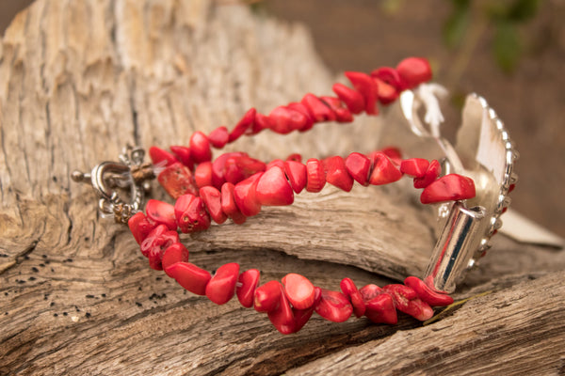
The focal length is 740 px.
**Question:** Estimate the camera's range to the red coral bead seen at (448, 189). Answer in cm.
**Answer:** It's about 12.1 centimetres away.

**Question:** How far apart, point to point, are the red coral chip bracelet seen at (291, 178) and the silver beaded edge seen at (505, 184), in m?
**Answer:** Roughly 0.036 metres.

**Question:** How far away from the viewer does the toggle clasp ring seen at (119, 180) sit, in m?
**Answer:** Estimated at 0.138 metres.

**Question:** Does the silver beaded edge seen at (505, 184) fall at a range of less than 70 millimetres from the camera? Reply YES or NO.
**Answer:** NO

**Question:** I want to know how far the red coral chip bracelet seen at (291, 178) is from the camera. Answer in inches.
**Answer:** About 4.9 inches from the camera.

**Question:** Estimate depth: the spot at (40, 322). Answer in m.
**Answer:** I'd estimate 0.122 metres.

